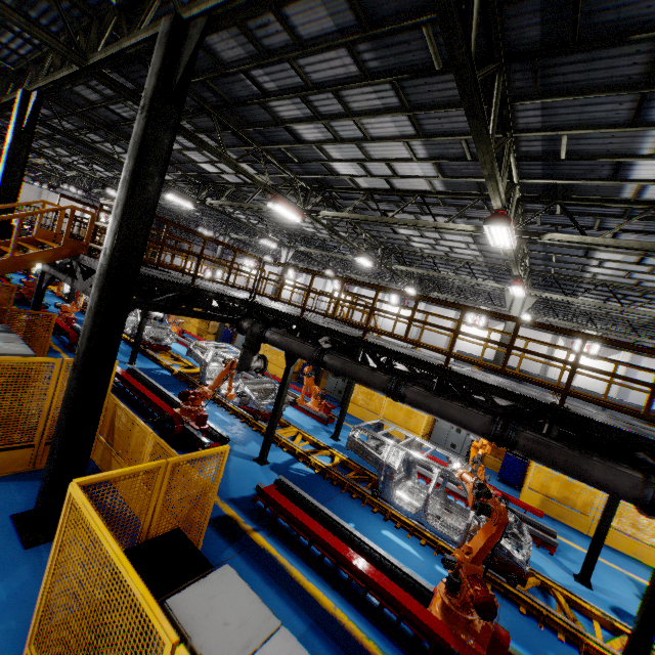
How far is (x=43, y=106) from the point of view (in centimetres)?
1334

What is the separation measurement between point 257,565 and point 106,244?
5.87 metres

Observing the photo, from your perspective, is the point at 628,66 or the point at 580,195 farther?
the point at 580,195

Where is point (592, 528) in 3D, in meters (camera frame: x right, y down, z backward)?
(8.72, 6.63, -10.80)

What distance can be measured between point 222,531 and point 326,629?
2.47 m

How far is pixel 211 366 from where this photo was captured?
1333cm

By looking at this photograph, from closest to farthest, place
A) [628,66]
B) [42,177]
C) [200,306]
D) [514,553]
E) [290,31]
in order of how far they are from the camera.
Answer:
[628,66], [290,31], [514,553], [200,306], [42,177]

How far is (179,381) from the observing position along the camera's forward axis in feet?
44.3

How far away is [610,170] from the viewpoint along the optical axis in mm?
6926

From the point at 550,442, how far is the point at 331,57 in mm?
7801

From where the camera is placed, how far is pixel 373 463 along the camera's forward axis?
8477 mm

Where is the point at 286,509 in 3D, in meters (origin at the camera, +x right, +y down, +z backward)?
(-0.82, 3.61, -6.51)

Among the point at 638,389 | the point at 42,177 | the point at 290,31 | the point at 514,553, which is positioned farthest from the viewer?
the point at 42,177

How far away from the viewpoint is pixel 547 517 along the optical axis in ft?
36.9

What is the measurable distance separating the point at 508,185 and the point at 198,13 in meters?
7.86

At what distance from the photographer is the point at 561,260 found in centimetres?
1304

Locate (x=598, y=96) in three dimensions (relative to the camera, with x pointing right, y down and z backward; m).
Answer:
(4.36, -3.72, -5.28)

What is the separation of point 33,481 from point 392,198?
40.6 ft

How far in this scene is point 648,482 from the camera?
180 inches

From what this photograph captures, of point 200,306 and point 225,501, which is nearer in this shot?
point 225,501

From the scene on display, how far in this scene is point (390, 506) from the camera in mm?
8438

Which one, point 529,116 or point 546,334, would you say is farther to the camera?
point 546,334

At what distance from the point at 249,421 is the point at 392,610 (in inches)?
284
